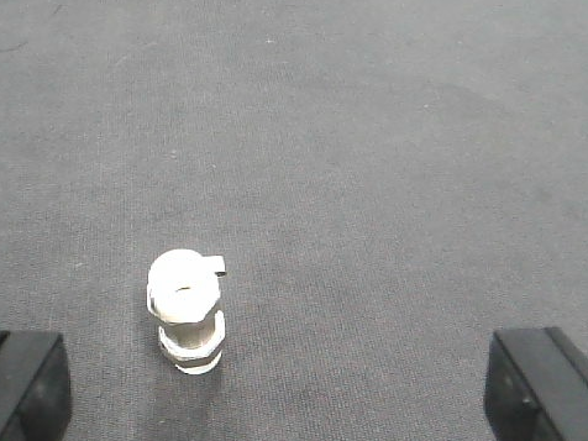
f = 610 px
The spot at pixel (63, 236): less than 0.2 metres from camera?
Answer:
no
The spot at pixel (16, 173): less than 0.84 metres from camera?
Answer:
yes
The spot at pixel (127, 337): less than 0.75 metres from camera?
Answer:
yes
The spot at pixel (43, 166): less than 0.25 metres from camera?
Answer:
no
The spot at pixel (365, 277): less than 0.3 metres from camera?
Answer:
no
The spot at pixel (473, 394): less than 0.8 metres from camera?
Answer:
yes
